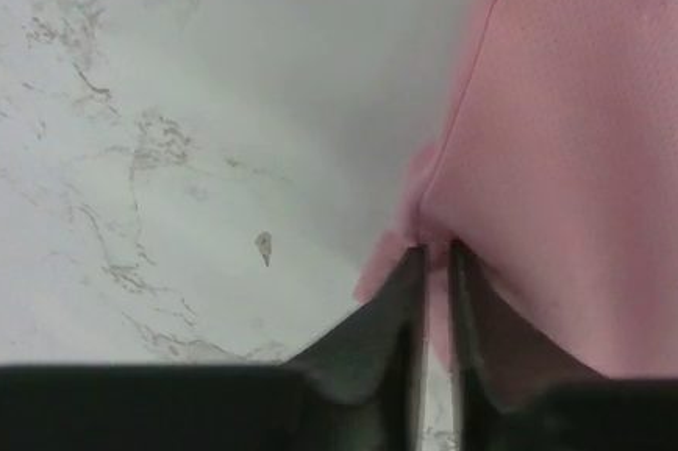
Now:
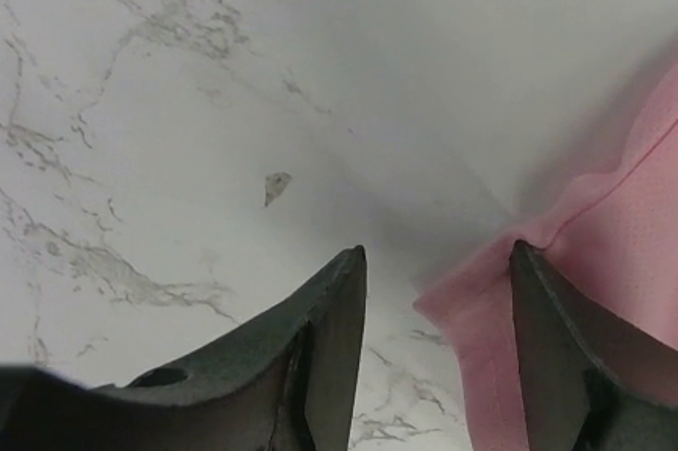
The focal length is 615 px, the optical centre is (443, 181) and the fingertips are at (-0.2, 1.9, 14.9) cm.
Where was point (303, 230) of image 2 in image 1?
[300, 274]
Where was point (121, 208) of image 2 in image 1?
[192, 303]
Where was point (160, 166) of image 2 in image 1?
[195, 261]
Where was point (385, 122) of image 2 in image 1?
[301, 160]
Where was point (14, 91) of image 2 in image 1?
[100, 241]
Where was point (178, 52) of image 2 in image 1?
[161, 170]
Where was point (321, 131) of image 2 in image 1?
[267, 188]
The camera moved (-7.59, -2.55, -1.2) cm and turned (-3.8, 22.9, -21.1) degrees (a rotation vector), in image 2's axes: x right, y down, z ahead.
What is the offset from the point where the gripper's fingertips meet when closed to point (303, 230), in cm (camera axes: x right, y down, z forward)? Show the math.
In image 1: (300, 274)
Lens distortion: small
Without the rotation = (300, 274) rotated by (3.8, -22.9, 21.1) degrees = (-19, 127)
Disparity in x = -19 - 303 = -322 px
Pixels from centre = -19 - 443 = -462 px
Depth = (focal length * move right - pixels from centre * move ahead) / disparity = (615 * (-7.59) - (-462) * (-1.2)) / (-322) = (-4667.85 - 554.4) / (-322) = -5222.25 / (-322) = 16.2 cm
Right of the camera = (x - centre x) * depth / focal length = (303 - 443) * 16.2 / 615 = -3.7 cm
Down from the camera = (y - centre y) * depth / focal length = (230 - 181) * 16.2 / 615 = 1.3 cm
From the fingertips = (right, down, depth) - fingertips = (-3.7, 1.3, 16.2) - (-0.2, 1.9, 14.9) = (-3.5, -0.6, 1.3) cm
Between the fingers? maybe
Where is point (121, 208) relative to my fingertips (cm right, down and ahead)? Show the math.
In image 1: (192, 303)
Lens distortion: small
Without the rotation = (192, 303) rotated by (3.8, -22.9, 21.1) degrees = (-197, 110)
Disparity in x = -197 - 121 = -318 px
Pixels from centre = -197 - 443 = -640 px
Depth = (focal length * move right - pixels from centre * move ahead) / disparity = (615 * (-7.59) - (-640) * (-1.2)) / (-318) = (-4667.85 - 768) / (-318) = -5435.85 / (-318) = 17.1 cm
Right of the camera = (x - centre x) * depth / focal length = (121 - 443) * 17.1 / 615 = -9.0 cm
Down from the camera = (y - centre y) * depth / focal length = (208 - 181) * 17.1 / 615 = 0.8 cm
From the fingertips = (right, down, depth) - fingertips = (-9.0, 0.8, 17.1) - (-0.2, 1.9, 14.9) = (-8.8, -1.1, 2.2) cm
Between the fingers? no
